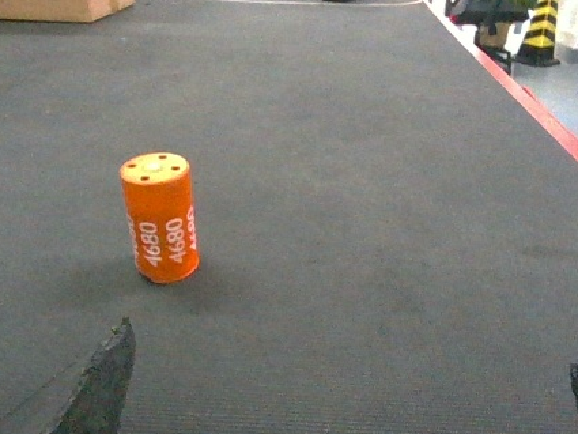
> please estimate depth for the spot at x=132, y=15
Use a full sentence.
The spot at x=132, y=15 appears at a camera distance of 126.7 cm.
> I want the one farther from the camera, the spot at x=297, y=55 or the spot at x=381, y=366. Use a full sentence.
Of the spot at x=297, y=55 and the spot at x=381, y=366, the camera is farther from the spot at x=297, y=55.
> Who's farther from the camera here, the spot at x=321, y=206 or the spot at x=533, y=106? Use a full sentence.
Looking at the spot at x=321, y=206 and the spot at x=533, y=106, the one further back is the spot at x=533, y=106.
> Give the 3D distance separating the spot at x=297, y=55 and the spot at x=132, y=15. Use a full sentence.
Taking depth into account, the spot at x=297, y=55 and the spot at x=132, y=15 are 51.3 cm apart.
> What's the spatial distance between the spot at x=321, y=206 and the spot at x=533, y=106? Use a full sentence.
The Euclidean distance from the spot at x=321, y=206 to the spot at x=533, y=106 measures 43.4 cm.
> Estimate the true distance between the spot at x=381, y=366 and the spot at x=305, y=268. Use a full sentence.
The spot at x=381, y=366 and the spot at x=305, y=268 sit about 10.5 cm from each other.
